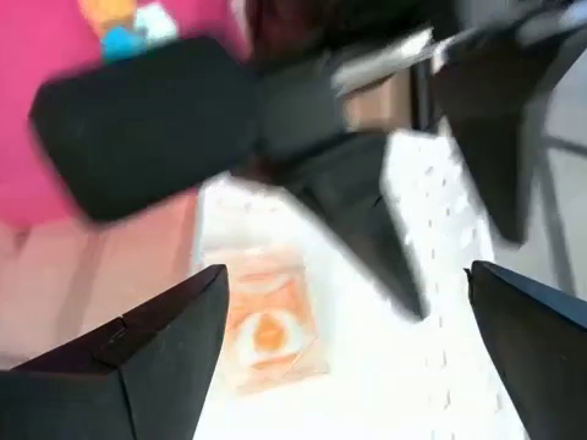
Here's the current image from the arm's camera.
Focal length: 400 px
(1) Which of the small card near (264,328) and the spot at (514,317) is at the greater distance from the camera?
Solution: the small card near (264,328)
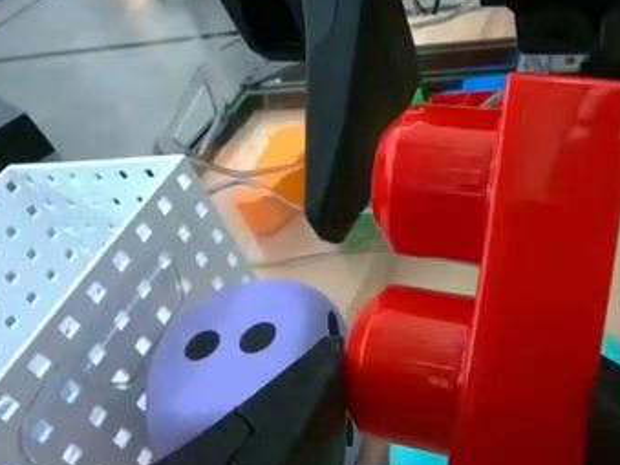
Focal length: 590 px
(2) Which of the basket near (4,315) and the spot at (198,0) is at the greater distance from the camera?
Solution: the spot at (198,0)
